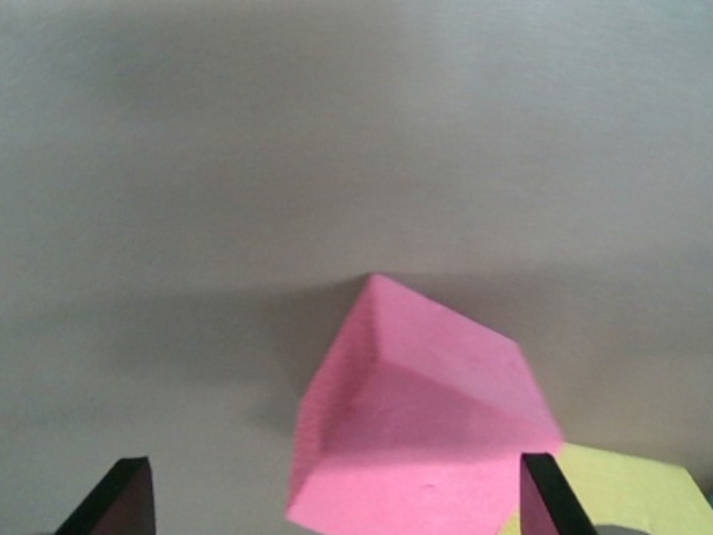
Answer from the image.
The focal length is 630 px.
Q1. Does this frame include the yellow block?
A1. Yes

